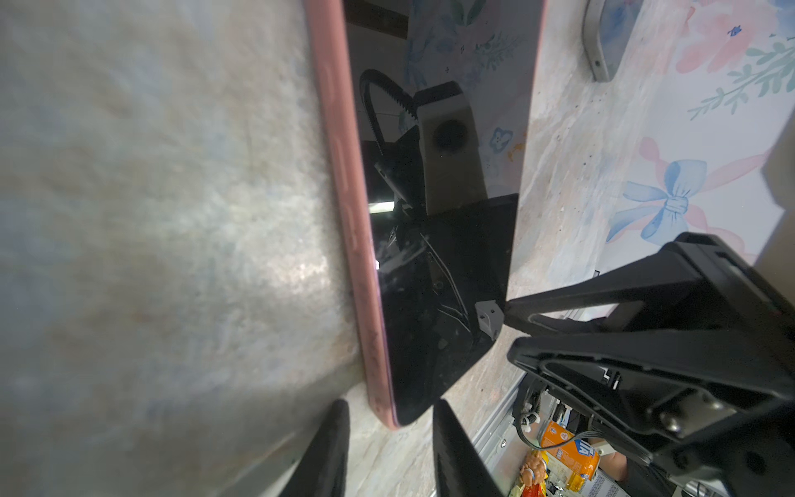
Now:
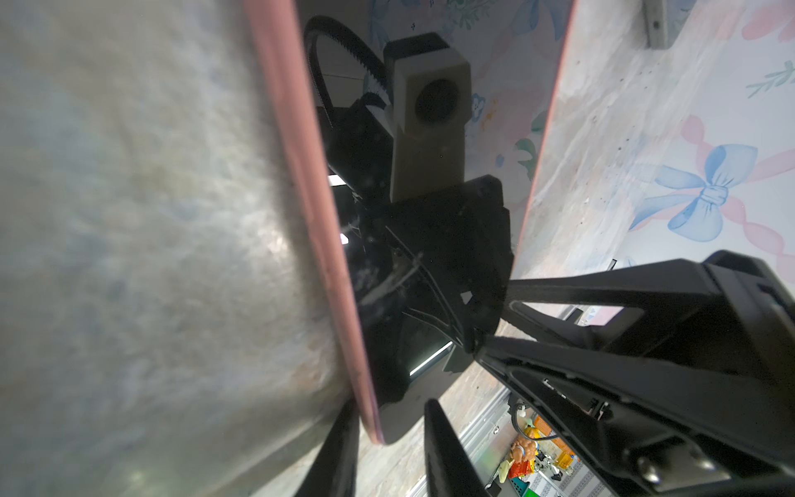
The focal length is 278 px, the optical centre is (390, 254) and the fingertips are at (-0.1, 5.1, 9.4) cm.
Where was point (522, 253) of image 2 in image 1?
[513, 255]
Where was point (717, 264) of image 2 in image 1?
[684, 241]
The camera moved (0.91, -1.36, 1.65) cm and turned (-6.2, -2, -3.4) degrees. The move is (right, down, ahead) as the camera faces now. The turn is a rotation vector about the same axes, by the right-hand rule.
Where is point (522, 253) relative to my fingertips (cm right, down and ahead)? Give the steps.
In image 1: (513, 255)
Lens distortion: small
Without the rotation = (513, 255) rotated by (6.2, 2, 3.4) degrees = (526, 232)
Shift in y = 232 - 253 = -21 px
Pixels from centre = 232 - 254 = -22 px
Depth = (focal length × move down - pixels from centre × move ahead) / shift = (278 × (-1.36) - (-22) × 1.65) / (-21) = (-378.08 - (-36.3)) / (-21) = -341.78 / (-21) = 16.3 cm
Right of the camera = (x - centre x) × depth / focal length = (522 - 390) × 16.3 / 278 = 7.7 cm
Down from the camera = (y - centre y) × depth / focal length = (253 - 254) × 16.3 / 278 = -0.1 cm
From the fingertips = (right, down, depth) - fingertips = (7.7, -0.1, 16.3) - (-0.1, 5.1, 9.4) = (7.8, -5.2, 6.9) cm
Between the fingers? no
